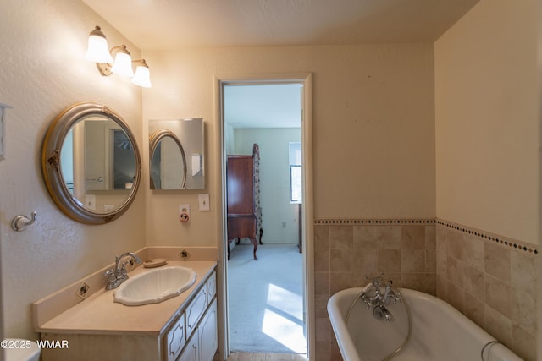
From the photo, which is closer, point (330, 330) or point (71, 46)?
point (71, 46)

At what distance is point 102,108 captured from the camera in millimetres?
1349

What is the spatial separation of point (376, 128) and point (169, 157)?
59.5 inches

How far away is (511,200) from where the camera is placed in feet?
3.68

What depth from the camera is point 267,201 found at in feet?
15.3

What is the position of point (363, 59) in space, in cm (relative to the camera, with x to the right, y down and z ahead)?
(66, -86, 168)

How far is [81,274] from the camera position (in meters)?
1.24

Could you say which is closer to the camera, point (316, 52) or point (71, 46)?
point (71, 46)

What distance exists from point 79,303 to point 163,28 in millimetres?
1644

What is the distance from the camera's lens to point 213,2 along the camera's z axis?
129 cm

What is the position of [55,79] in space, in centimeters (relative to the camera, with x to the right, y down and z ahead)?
(-102, -48, 112)

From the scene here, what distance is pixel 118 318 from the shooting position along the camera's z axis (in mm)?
1069

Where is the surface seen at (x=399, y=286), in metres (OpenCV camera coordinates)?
(0.91, 0.75, 1.68)

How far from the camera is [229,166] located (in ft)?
12.3

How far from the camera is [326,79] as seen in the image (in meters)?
1.69

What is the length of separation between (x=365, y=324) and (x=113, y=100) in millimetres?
2153

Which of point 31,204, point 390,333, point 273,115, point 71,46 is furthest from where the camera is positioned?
point 273,115

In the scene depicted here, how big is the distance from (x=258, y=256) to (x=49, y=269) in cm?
317

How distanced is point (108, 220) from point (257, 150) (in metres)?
2.94

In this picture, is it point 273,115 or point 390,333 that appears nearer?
point 390,333

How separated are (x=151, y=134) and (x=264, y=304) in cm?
202

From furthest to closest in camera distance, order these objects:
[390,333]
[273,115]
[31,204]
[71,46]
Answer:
[273,115]
[390,333]
[71,46]
[31,204]

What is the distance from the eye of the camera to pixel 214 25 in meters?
1.48
